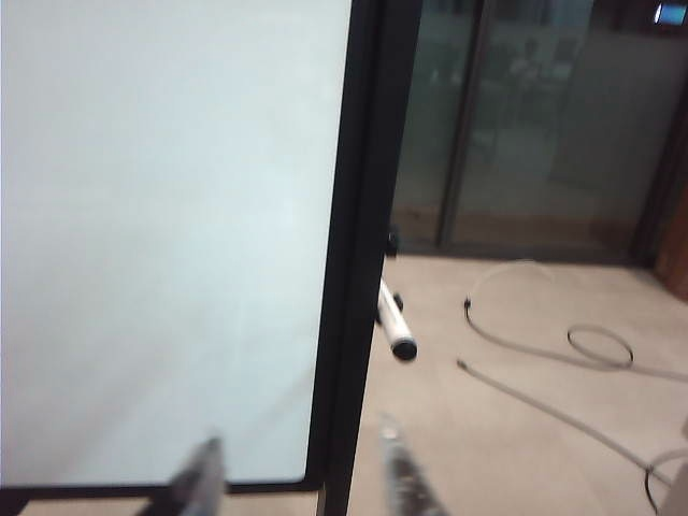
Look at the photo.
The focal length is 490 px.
- what depth is the pen at x=389, y=318 at
In centimetres, please. Roughly is fine.
- 31cm
- What lateral offset separates the pen at x=389, y=318 from the gripper's fingertips, in centimetres? Roughly is fine.
- right 3cm
